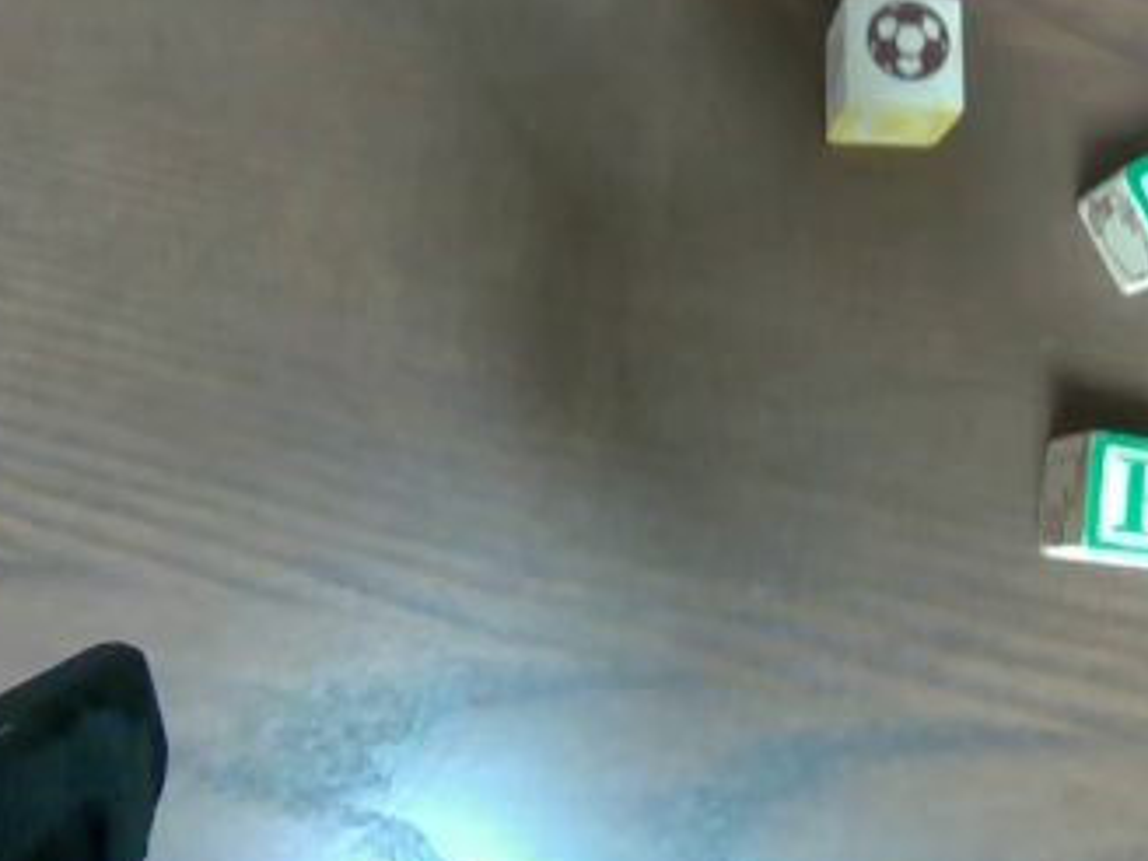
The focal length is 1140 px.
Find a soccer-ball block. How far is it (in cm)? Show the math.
Pixel: (894, 33)
Edge pixels: (827, 68), (960, 68)
Span in pixels = 960 - 827 = 133 px
Real span: about 3.3 cm
Depth = focal length * real span / span in pixels = 1140 * 3.3 / 133 = 28.3 cm
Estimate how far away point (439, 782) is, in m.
0.271
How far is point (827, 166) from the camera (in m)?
0.308
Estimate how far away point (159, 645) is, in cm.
27.2
